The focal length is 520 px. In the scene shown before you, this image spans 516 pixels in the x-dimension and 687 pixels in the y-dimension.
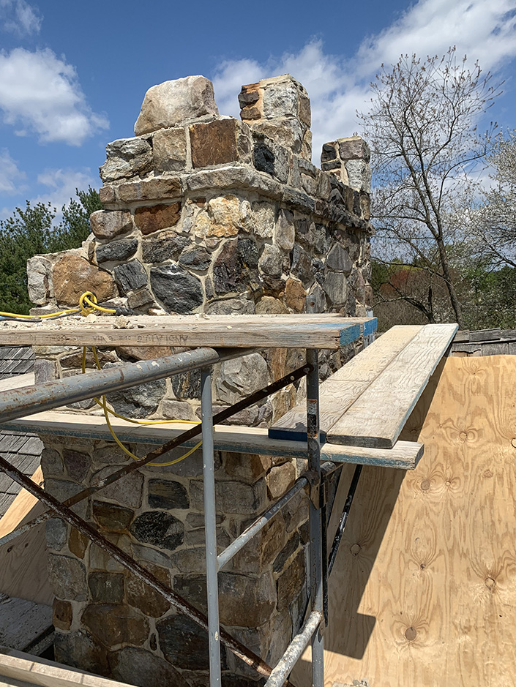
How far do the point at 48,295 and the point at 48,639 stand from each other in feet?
6.84

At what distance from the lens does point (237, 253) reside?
94.7 inches

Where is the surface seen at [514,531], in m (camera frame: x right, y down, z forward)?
(1.46, 1.07, 2.97)

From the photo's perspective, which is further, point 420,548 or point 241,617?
point 420,548

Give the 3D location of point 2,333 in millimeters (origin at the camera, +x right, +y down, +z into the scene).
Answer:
(-861, -32, 1725)

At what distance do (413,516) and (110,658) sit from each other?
74.9 inches

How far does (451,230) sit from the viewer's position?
42.9 ft

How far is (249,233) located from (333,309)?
1.39 m

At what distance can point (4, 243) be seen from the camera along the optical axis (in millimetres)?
17980

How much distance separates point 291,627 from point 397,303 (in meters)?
12.8

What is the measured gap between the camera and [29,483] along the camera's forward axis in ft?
7.08

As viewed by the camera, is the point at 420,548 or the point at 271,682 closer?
the point at 271,682

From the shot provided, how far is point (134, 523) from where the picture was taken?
260cm

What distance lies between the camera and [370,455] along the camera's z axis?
176cm

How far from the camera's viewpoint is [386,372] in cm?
283

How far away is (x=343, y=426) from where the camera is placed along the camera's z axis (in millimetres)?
1895

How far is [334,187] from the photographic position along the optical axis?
11.9 ft

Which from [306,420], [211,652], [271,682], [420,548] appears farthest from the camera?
[420,548]

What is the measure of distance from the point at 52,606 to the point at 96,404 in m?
1.59

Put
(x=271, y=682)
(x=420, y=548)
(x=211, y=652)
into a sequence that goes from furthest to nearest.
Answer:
1. (x=420, y=548)
2. (x=271, y=682)
3. (x=211, y=652)

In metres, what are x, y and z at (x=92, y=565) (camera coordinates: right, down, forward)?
(-0.88, 1.18, 2.72)

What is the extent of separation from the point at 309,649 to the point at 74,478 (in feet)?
5.11
